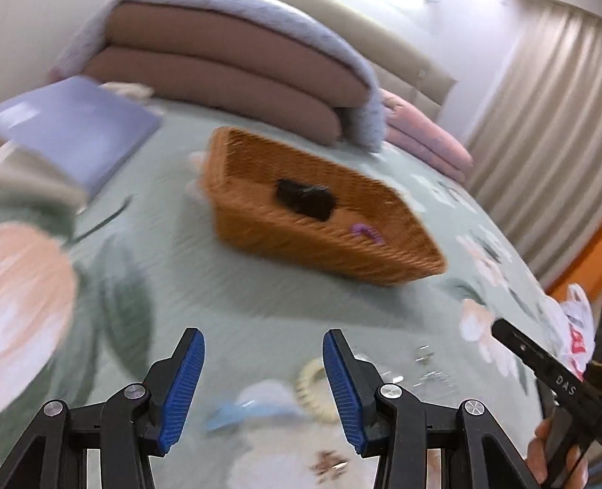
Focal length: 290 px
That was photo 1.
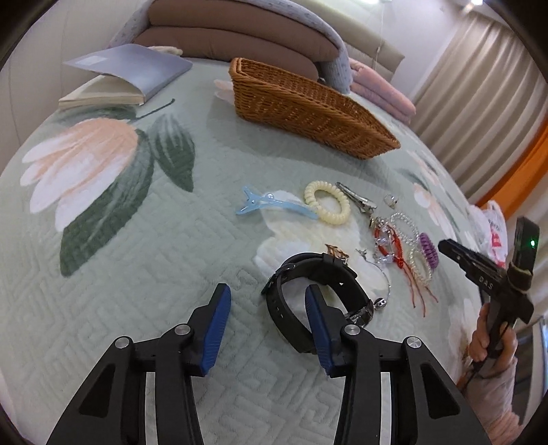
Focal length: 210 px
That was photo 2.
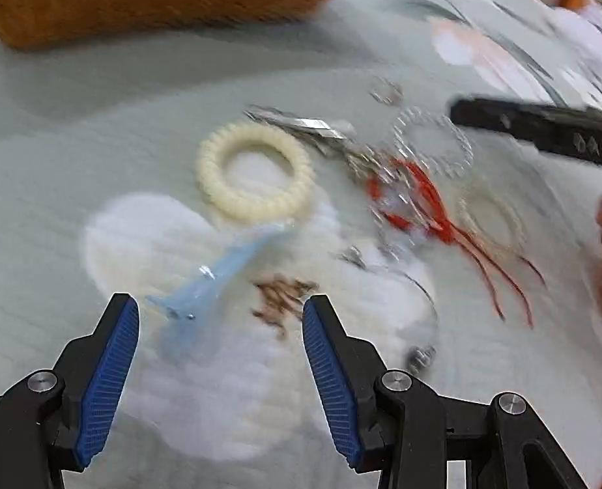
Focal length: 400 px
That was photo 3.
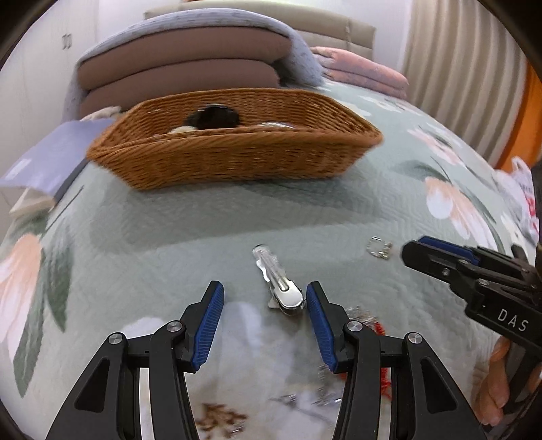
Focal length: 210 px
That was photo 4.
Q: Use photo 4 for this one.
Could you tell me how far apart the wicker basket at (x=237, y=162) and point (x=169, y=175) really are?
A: 2.5 inches
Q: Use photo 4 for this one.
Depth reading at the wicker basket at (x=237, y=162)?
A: 6.9 inches
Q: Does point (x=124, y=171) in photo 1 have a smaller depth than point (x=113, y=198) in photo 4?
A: no
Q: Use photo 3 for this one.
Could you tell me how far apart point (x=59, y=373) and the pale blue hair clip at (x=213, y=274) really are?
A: 3.2 inches
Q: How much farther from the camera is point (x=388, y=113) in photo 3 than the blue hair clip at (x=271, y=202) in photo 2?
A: 2.5 inches
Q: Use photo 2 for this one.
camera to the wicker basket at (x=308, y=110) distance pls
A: 8.9 inches
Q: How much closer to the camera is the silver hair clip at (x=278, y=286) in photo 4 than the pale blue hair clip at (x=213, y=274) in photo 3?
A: 0.8 inches
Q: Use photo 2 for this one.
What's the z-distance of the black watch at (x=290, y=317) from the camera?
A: 4.2 inches
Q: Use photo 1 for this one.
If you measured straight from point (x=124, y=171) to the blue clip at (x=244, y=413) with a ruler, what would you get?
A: 11.2 inches
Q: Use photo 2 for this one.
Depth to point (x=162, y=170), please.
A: 6.3 inches
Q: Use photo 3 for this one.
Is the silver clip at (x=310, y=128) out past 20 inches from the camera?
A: no
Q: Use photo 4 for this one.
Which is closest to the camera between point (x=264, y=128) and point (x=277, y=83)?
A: point (x=264, y=128)
